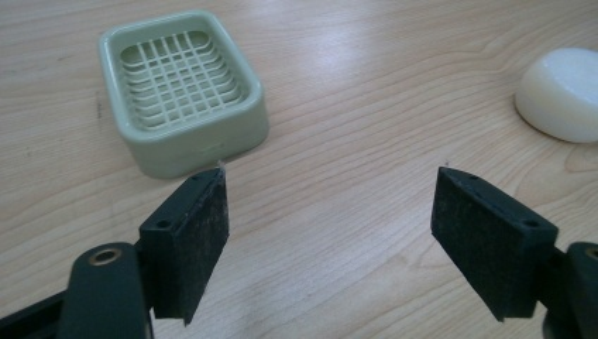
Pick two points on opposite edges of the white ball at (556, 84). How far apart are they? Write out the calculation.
Actual size ≈ 5.9 cm
Opposite edges: (556, 50), (556, 136)
Size in the image = 136 - 50 = 86 px
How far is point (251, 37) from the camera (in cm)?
26.9
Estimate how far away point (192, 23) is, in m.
0.23
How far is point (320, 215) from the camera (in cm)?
17.2
